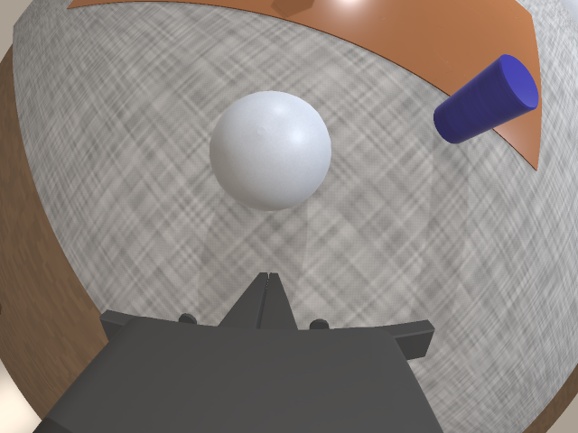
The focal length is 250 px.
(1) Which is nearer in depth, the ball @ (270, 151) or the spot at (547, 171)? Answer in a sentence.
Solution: The ball @ (270, 151) is nearer.
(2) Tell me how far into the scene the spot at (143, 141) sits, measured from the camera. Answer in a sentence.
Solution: I'd estimate 170 millimetres.
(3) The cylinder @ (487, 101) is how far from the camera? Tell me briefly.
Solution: 97 millimetres, roughly.
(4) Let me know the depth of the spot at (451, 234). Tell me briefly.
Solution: Depth: 160 millimetres.
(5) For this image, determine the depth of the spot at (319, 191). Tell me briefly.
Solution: 165 millimetres or so.
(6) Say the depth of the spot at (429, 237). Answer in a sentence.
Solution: It's 161 millimetres away.
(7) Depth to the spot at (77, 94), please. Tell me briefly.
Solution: 174 millimetres or so.
